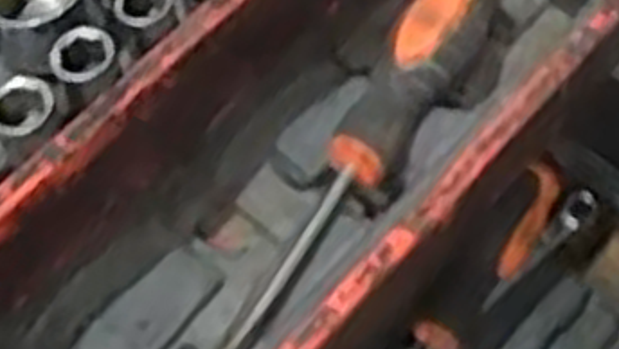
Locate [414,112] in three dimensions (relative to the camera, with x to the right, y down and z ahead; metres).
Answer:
(0.039, -0.023, 0.489)

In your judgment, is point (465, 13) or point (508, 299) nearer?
point (465, 13)

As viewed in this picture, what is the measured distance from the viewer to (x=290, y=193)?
0.503 meters

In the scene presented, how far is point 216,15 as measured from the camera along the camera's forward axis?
1.483 ft

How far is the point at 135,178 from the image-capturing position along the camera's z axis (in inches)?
18.26

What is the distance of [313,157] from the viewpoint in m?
0.501

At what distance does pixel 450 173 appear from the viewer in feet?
1.548

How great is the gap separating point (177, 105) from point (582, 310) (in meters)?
0.223

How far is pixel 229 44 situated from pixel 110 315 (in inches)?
4.27

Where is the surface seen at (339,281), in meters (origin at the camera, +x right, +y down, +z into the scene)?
(0.010, 0.037, 0.457)

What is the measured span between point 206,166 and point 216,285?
0.158 feet

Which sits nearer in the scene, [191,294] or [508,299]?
[191,294]

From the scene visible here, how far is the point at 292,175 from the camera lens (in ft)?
1.653

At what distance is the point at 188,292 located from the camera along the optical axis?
487mm

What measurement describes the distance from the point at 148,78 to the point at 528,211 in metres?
0.202

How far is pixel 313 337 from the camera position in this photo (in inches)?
17.47

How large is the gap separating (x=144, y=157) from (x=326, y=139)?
7.8 cm

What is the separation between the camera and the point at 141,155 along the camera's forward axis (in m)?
0.456

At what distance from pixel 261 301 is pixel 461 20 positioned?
0.136 metres

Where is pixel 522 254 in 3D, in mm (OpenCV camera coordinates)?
(91, 34, 568)
